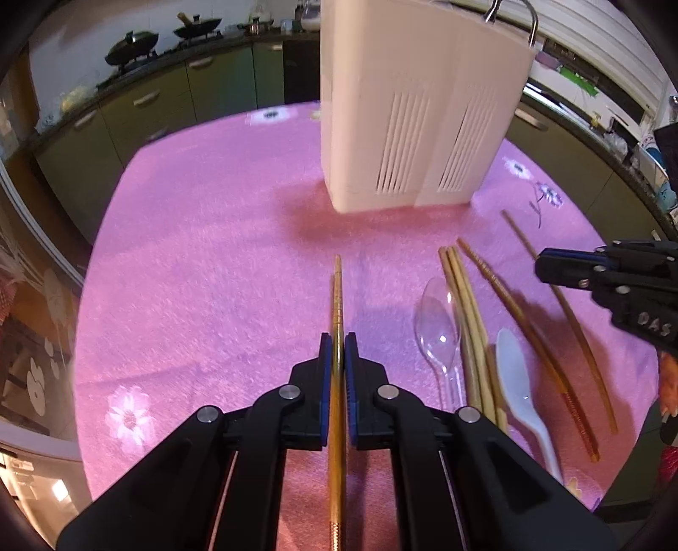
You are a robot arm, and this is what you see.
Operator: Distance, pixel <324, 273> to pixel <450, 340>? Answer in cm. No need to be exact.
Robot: 9 centimeters
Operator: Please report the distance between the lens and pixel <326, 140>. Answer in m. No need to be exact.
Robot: 0.17 meters
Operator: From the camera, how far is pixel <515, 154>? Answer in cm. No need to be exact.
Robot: 30 centimeters
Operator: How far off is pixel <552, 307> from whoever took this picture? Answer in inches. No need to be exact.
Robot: 6 inches
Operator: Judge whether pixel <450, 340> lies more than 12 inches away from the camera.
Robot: No
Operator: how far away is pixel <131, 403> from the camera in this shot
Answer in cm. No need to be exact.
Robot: 11 centimeters
